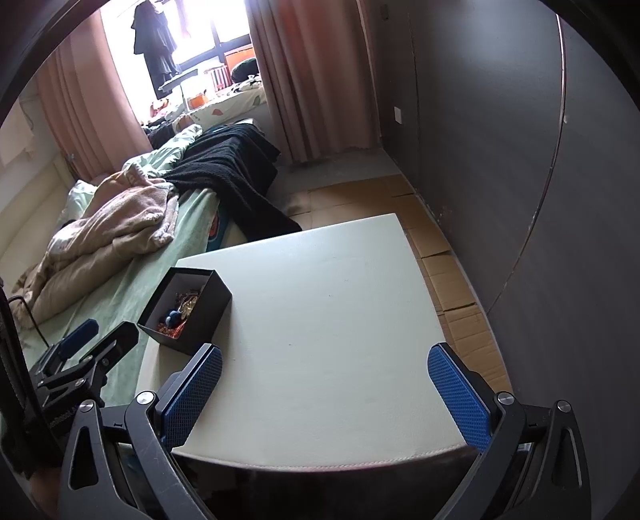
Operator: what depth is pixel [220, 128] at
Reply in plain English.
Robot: 1.247 m, roughly.
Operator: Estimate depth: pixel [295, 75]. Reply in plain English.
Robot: The depth is 1.103 m.
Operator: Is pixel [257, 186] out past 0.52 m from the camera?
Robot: Yes.
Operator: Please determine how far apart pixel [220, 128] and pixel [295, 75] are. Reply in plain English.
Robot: The distance is about 0.568 m.
